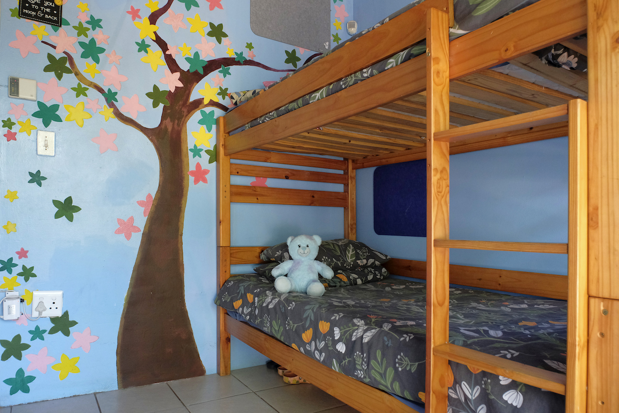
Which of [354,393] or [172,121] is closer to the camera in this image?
[354,393]

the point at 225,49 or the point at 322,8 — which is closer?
the point at 225,49

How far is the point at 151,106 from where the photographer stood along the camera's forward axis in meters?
2.37

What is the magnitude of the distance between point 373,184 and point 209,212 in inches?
46.5

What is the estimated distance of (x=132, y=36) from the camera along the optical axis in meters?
2.32

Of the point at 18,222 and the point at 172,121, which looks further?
the point at 172,121

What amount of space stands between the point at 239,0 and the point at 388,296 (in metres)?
2.07

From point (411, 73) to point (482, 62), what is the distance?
22 centimetres

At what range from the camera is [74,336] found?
2135 mm

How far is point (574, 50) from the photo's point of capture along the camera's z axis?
1072 mm

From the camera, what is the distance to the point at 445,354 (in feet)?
3.29

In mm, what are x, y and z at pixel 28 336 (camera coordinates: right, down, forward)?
(-1388, 643, 2037)

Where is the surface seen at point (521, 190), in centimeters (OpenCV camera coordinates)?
(106, -8, 207)

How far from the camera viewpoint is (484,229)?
88.7 inches

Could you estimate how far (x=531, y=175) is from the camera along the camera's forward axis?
2.04m

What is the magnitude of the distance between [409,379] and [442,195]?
1.73 ft

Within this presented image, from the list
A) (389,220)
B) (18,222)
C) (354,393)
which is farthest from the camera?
(389,220)

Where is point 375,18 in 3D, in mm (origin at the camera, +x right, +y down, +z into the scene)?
(495, -1414, 3105)

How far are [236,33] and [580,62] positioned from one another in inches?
82.0

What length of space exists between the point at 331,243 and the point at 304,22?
1.63 m

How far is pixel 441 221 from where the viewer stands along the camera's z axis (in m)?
1.07

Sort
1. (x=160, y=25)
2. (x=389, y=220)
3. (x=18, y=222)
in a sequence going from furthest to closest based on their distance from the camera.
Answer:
(x=389, y=220) > (x=160, y=25) > (x=18, y=222)

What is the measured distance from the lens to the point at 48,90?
210 centimetres
